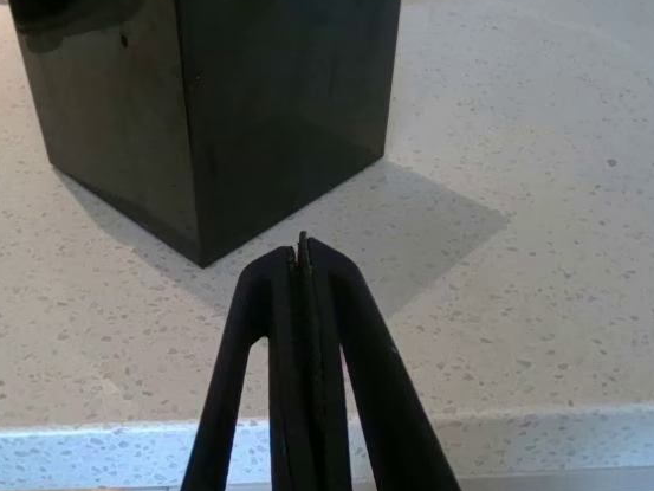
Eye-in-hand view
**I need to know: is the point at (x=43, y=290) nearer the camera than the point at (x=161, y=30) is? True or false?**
False

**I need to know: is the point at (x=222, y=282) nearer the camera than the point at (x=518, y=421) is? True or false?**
False

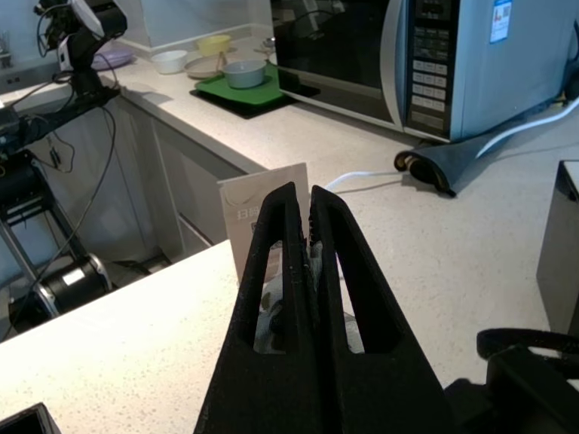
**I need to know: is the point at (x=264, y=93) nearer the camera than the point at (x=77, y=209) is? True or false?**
True

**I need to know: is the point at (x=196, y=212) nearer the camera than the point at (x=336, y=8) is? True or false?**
False

